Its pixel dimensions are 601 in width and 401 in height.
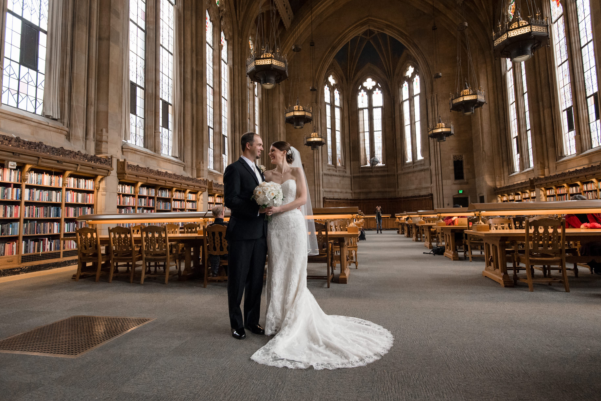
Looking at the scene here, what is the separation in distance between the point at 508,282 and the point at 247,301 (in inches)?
144

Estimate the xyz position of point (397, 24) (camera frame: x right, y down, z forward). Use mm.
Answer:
(6037, -10981, 21990)

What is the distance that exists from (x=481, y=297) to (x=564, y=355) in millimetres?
1918

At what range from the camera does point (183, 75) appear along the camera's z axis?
1237 cm

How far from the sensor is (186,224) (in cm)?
689

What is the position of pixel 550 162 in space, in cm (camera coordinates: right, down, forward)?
(984, -151, 1409)

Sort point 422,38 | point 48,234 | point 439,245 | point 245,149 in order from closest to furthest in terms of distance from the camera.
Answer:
point 245,149
point 48,234
point 439,245
point 422,38

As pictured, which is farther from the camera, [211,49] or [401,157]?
[401,157]

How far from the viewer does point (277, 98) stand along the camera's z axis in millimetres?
21731

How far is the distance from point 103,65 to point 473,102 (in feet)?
43.9

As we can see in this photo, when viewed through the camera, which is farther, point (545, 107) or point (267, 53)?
point (545, 107)

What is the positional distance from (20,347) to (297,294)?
1.98 metres

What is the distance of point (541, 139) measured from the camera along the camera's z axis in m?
14.7

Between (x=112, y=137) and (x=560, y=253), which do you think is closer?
(x=560, y=253)

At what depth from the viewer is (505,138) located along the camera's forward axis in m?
18.7

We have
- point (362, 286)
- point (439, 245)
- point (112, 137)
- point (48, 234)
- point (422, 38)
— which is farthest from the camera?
point (422, 38)

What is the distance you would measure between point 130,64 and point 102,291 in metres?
7.57

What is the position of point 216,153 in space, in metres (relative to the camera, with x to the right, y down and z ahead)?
(-3.45, -1.94, 14.64)

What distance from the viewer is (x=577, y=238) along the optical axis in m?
4.57

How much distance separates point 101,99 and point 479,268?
885 cm

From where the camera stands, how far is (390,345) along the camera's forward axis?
97.4 inches

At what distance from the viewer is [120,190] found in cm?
895

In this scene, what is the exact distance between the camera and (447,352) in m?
2.36
